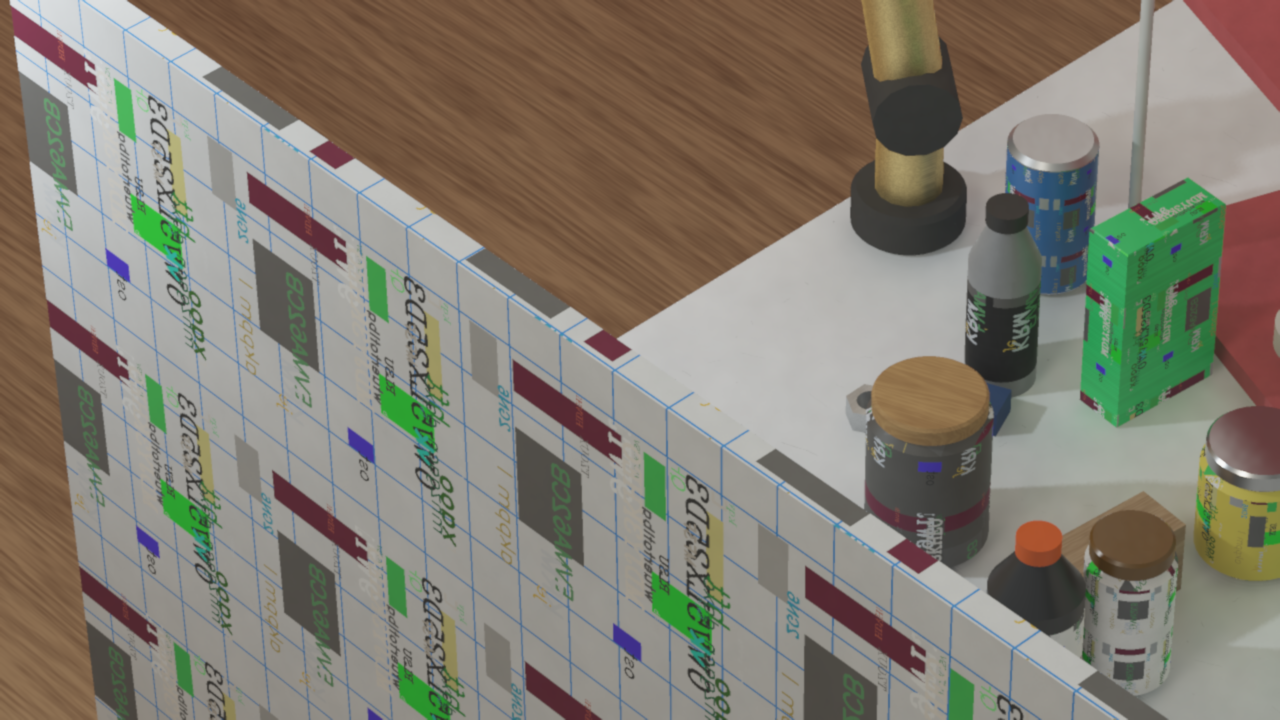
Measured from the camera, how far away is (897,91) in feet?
11.405

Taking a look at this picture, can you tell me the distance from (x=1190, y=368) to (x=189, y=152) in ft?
2.944

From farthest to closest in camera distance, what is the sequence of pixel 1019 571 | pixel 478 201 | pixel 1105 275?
pixel 478 201 > pixel 1105 275 > pixel 1019 571

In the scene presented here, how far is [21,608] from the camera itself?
4359mm

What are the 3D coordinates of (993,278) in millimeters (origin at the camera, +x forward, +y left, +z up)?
(3380, -246, 57)

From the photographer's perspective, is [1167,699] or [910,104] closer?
[1167,699]

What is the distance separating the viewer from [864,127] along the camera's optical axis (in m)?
4.877

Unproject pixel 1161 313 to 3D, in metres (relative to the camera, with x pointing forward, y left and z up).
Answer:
(3.382, -0.363, 0.032)

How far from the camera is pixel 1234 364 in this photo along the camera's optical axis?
11.333 ft

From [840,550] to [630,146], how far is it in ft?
7.797

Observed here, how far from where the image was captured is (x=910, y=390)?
3259 millimetres

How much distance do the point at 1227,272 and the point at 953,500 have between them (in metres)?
0.371

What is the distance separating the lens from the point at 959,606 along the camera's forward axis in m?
2.452

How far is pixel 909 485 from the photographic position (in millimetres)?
3258

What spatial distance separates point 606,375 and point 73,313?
0.567 metres

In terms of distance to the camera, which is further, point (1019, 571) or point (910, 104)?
point (910, 104)

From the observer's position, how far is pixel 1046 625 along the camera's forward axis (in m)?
3.131

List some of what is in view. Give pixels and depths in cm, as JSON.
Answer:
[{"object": "can", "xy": [1056, 193], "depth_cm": 346.8}, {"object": "jar", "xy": [931, 456], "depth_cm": 323.8}]
